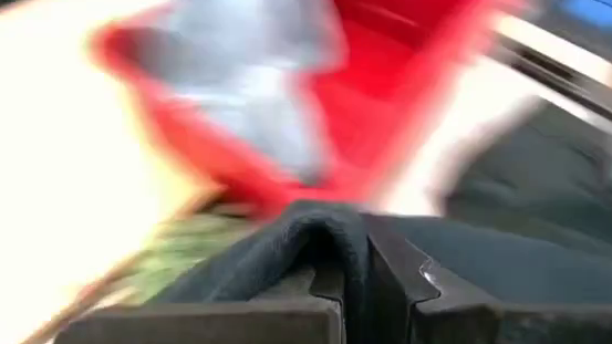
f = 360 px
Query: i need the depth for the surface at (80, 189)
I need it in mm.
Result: 516 mm.
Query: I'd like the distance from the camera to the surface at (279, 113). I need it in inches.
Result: 24.3 in.
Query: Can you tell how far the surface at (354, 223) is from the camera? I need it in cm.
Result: 9.5 cm.
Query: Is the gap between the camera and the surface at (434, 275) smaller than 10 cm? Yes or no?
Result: Yes.
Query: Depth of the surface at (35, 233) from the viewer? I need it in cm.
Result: 48.1 cm.
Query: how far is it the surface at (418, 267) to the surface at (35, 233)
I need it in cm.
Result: 56.1 cm.
